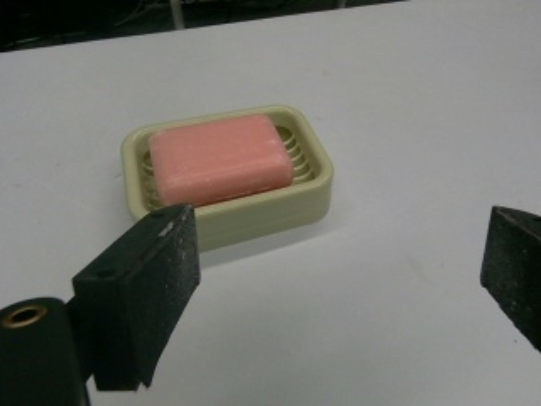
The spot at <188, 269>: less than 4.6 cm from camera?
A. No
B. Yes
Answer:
A.
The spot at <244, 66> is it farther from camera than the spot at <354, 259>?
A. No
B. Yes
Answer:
B.
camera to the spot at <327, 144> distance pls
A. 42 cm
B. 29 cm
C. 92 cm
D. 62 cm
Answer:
B.
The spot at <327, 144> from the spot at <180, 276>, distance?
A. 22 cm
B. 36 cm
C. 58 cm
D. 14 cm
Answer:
A.
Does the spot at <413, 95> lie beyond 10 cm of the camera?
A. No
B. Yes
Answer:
B.
